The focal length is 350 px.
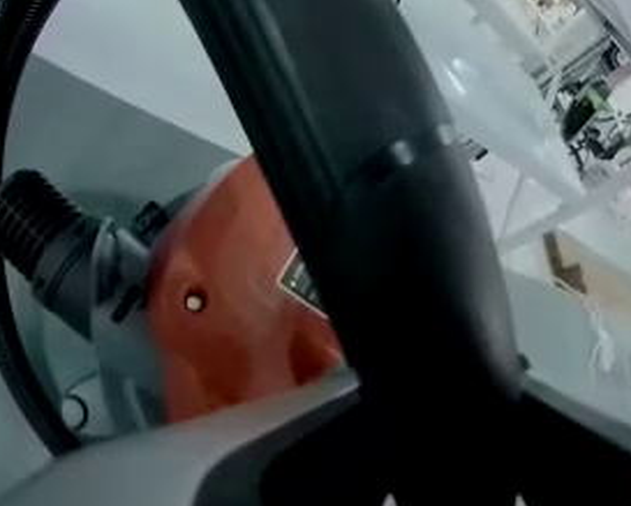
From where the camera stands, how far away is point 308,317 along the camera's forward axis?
0.619 ft

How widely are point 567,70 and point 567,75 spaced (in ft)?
0.061

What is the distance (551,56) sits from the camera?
3.283 ft

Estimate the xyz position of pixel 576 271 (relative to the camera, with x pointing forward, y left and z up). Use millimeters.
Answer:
(1634, -1466, -153)

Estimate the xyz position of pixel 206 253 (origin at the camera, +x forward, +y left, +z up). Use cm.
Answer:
(17.5, 5.2, -0.1)

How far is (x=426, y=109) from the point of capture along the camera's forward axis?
0.232ft

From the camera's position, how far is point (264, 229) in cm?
19.5

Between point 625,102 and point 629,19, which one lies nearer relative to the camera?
point 629,19

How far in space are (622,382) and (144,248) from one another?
1.863 metres

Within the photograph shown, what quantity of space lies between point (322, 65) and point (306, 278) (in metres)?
0.139

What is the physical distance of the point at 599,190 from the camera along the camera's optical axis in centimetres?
73.6

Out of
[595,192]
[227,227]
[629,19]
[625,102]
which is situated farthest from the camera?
[625,102]

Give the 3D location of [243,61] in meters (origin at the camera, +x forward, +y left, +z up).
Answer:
(0.073, 0.018, 0.041)

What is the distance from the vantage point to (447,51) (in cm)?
65.7

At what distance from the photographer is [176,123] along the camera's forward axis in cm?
75.0

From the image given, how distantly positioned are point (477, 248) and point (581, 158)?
416.4 cm

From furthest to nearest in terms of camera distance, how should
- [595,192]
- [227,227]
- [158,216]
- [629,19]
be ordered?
[595,192] > [629,19] > [158,216] > [227,227]

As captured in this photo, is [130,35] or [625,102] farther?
[625,102]

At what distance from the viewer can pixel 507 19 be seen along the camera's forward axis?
92.0 centimetres

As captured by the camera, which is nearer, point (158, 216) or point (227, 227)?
point (227, 227)

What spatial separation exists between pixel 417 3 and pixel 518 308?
3.142 ft

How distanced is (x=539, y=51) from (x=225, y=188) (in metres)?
1.377

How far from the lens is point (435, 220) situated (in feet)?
0.237
